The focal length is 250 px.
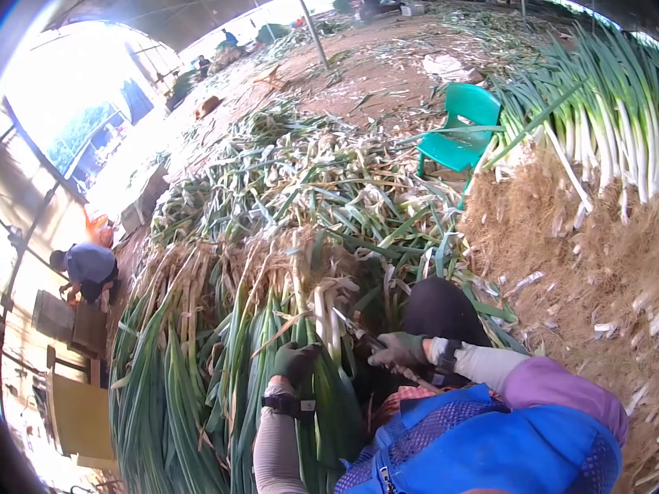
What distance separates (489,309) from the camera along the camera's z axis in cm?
79.9

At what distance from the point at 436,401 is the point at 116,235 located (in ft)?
11.047

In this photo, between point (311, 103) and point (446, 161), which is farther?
point (311, 103)

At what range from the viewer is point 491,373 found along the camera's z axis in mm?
339

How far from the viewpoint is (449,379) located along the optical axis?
405 mm

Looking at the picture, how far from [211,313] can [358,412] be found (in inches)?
25.57

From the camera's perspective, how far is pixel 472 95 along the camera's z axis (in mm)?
831

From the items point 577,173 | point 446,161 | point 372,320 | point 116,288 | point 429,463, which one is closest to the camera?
point 429,463

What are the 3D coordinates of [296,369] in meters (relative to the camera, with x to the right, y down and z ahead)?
(-0.069, 0.243, 0.460)

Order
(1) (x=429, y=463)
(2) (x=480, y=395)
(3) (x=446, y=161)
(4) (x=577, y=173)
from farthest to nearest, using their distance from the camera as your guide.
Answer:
(3) (x=446, y=161) → (4) (x=577, y=173) → (2) (x=480, y=395) → (1) (x=429, y=463)

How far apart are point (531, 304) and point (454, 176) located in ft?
2.634

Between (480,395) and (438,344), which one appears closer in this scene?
(480,395)

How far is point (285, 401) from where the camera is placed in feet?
1.273

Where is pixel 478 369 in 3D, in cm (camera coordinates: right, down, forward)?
(26.0, 21.8, 35.4)

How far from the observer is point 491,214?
0.761 metres

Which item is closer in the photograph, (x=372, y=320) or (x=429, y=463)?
(x=429, y=463)

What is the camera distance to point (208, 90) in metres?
4.017

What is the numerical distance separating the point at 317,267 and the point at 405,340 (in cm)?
46.3

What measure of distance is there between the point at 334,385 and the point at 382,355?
14.1cm

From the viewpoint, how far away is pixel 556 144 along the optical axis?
43.4 centimetres

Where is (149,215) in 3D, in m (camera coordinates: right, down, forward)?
(-1.785, -0.314, 2.018)

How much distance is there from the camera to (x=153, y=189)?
7.102 ft

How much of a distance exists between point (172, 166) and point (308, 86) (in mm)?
1892
